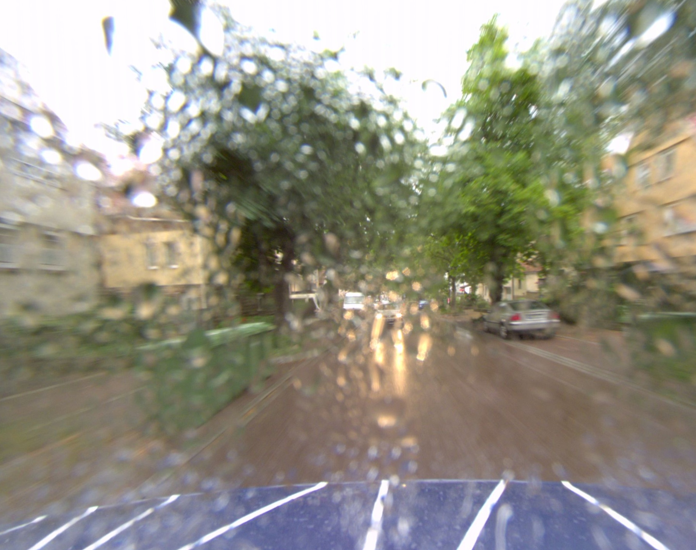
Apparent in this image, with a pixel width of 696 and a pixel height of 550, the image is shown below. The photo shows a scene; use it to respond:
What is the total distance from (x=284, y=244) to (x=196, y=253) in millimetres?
9470

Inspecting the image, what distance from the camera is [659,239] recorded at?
14828mm

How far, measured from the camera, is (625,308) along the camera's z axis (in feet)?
38.5

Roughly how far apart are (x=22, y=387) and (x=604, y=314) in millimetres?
17606

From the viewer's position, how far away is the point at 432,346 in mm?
11498

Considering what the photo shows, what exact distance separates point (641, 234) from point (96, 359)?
21953 millimetres

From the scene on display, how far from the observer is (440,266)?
107 feet

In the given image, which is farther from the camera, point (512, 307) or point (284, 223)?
point (284, 223)

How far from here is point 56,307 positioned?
12290 millimetres

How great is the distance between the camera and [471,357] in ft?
30.0

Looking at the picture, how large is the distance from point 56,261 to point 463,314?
2489 centimetres

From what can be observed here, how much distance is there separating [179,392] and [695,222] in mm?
18905

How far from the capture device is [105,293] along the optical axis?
19.3m

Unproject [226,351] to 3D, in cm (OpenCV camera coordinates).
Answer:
(-167, 110, 512)

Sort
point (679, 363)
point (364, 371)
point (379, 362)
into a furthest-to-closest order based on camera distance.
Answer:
point (379, 362) → point (364, 371) → point (679, 363)

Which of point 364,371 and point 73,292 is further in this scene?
point 73,292

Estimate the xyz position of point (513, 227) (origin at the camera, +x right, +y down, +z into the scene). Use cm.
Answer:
(569, -161, 1146)

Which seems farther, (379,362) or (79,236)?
(79,236)

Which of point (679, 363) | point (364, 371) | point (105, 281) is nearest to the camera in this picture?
point (679, 363)

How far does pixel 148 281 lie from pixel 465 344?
16401mm

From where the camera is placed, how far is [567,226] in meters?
11.5

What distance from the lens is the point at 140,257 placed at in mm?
19594

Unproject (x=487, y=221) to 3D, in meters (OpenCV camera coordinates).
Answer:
(5.11, -1.91, 12.33)
